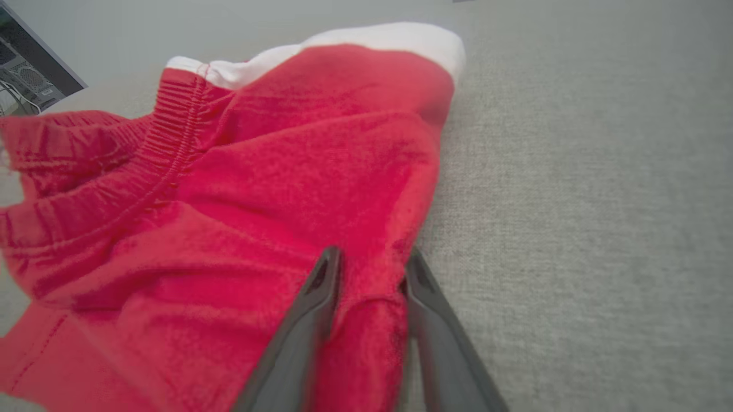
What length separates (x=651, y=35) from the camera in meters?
0.131

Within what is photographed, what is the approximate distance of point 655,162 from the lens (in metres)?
0.091

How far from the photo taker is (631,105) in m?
0.107

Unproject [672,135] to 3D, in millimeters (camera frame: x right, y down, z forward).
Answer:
(108, -33, 94)

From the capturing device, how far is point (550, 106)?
11.9 centimetres

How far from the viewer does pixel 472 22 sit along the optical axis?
186 mm

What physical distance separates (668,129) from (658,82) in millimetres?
31

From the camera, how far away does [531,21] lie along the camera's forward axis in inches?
6.56

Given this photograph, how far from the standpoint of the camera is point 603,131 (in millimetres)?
104

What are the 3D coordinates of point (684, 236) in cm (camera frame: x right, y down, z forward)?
(9.3, 0.2, 7.8)

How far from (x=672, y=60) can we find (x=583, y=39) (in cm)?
4.2

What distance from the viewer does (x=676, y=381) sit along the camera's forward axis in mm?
61

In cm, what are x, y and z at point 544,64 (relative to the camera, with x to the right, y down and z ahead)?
(8.8, -8.1, 13.6)

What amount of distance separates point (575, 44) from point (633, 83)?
0.144 feet

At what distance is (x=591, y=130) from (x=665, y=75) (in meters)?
0.049

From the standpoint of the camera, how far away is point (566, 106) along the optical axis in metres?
0.116
